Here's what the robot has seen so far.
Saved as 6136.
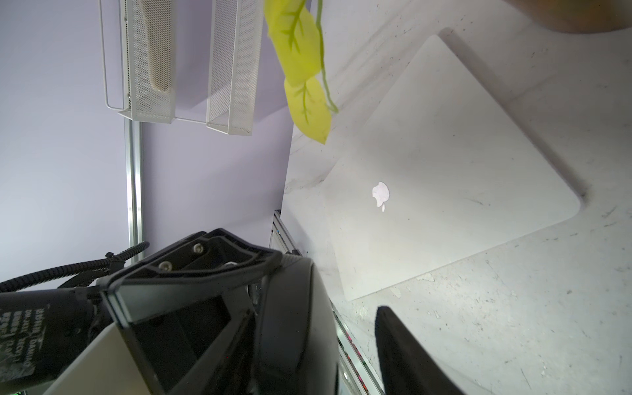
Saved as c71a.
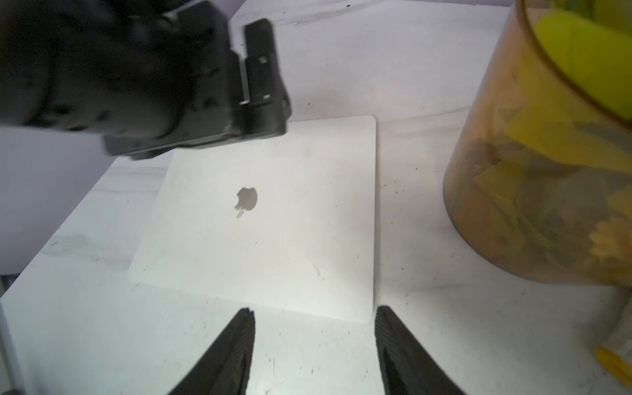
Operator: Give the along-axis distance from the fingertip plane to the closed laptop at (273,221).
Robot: 6.3 inches
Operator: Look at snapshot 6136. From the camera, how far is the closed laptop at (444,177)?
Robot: 9.1 inches
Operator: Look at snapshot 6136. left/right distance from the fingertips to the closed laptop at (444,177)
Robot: right by 5.4 inches
